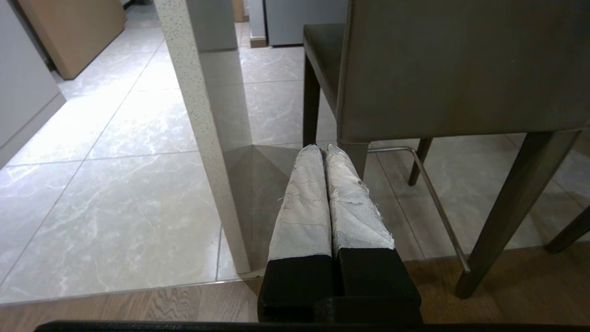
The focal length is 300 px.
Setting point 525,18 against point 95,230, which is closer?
point 525,18

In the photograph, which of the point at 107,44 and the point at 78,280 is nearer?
the point at 78,280

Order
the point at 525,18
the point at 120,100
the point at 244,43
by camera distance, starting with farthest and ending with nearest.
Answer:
1. the point at 244,43
2. the point at 120,100
3. the point at 525,18

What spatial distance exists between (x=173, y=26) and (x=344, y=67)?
24.4cm

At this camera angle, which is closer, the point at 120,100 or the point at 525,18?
the point at 525,18

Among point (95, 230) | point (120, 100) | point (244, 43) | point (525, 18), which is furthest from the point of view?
point (244, 43)

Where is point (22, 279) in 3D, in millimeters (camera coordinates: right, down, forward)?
(-819, 325, 879)

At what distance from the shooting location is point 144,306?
810 mm

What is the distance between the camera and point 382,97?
1.246 feet

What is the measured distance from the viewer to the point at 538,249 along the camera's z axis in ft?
3.002

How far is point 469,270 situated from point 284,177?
26.99 inches

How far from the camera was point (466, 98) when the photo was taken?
1.284ft

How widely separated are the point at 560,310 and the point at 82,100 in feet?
7.318

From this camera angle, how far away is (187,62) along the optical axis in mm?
446

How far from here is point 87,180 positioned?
1177 mm

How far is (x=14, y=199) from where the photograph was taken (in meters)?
1.111

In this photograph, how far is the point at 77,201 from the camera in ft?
3.583

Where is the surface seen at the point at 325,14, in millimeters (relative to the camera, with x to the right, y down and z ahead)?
(194, -1063, 2039)

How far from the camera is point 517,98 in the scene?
0.397m

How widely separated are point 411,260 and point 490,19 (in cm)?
73.3

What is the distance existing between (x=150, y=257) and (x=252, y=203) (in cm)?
36.6

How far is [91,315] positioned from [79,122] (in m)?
1.085

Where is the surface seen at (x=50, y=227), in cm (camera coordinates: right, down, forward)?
(-84.8, 19.6, 101.3)
